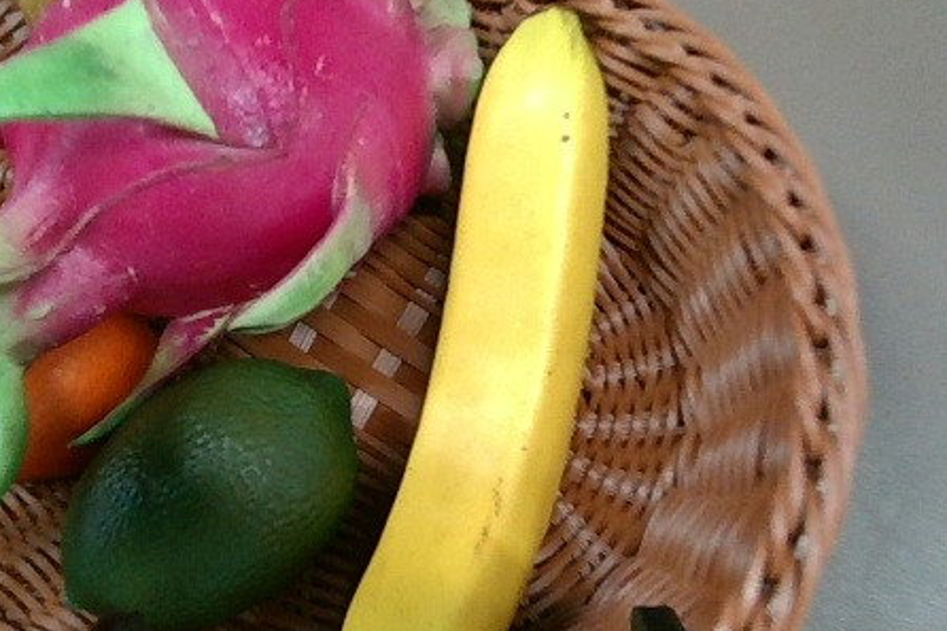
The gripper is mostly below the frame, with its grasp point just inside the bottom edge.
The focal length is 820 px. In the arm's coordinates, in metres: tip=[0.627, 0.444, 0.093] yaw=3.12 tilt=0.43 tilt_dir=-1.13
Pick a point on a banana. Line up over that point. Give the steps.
Banana: pixel (442, 587)
Spot straight below the gripper: (413, 621)
Offset right in the image ≈ 0.006 m
Offset up in the image ≈ 0.007 m
Image right, in the arm's axes = (cos(yaw), sin(yaw)) = (cos(3.12), sin(3.12)) = (-1.000, 0.022)
Image up, in the arm's axes = (-sin(yaw), cos(yaw)) = (-0.022, -1.000)
Move = offset right · image right + offset up · image up = 0.006 · (-1.000, 0.022) + 0.007 · (-0.022, -1.000) = (-0.006, -0.007) m
New position = tip + move = (0.627, 0.444) + (-0.006, -0.007) = (0.621, 0.437) m
Distance to move = √((-0.006)² + (-0.007)²) = 0.009 m
Lined up before the move (within 0.02 m)? 0.009 < 0.02, so yes
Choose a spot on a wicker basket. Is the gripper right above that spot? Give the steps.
Wicker basket: pixel (706, 485)
Spot straight below the gripper: (413, 621)
Offset right in the image ≈ 0.069 m
Offset up in the image ≈ 0.031 m
Image right, in the arm's axes = (cos(yaw), sin(yaw)) = (cos(3.12), sin(3.12)) = (-1.000, 0.022)
Image up, in the arm's axes = (-sin(yaw), cos(yaw)) = (-0.022, -1.000)
Move = offset right · image right + offset up · image up = 0.069 · (-1.000, 0.022) + 0.031 · (-0.022, -1.000) = (-0.070, -0.029) m
New position = tip + move = (0.627, 0.444) + (-0.070, -0.029) = (0.557, 0.415) m
Distance to move = √((-0.070)² + (-0.029)²) = 0.076 m
Lined up (within 0.02 m)? 0.076 ≥ 0.02, so no
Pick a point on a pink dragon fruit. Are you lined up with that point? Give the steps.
Pink dragon fruit: pixel (219, 113)
Spot straight below the gripper: (413, 621)
Offset right in the image ≈ -0.035 m
Offset up in the image ≈ 0.110 m
Image right, in the arm's axes = (cos(yaw), sin(yaw)) = (cos(3.12), sin(3.12)) = (-1.000, 0.022)
Image up, in the arm's axes = (-sin(yaw), cos(yaw)) = (-0.022, -1.000)
Move = offset right · image right + offset up · image up = -0.035 · (-1.000, 0.022) + 0.110 · (-0.022, -1.000) = (0.033, -0.111) m
New position = tip + move = (0.627, 0.444) + (0.033, -0.111) = (0.660, 0.333) m
Distance to move = √(0.033² + (-0.111)²) = 0.116 m
Lined up (within 0.02 m)? 0.116 ≥ 0.02, so no
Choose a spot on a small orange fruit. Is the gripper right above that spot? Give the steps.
Small orange fruit: pixel (88, 374)
Spot straight below the gripper: (413, 621)
Offset right in the image ≈ -0.087 m
Offset up in the image ≈ 0.061 m
Image right, in the arm's axes = (cos(yaw), sin(yaw)) = (cos(3.12), sin(3.12)) = (-1.000, 0.022)
Image up, in the arm's axes = (-sin(yaw), cos(yaw)) = (-0.022, -1.000)
Move = offset right · image right + offset up · image up = -0.087 · (-1.000, 0.022) + 0.061 · (-0.022, -1.000) = (0.086, -0.063) m
New position = tip + move = (0.627, 0.444) + (0.086, -0.063) = (0.713, 0.381) m
Distance to move = √(0.086² + (-0.063)²) = 0.107 m
Lined up (within 0.02 m)? 0.107 ≥ 0.02, so no
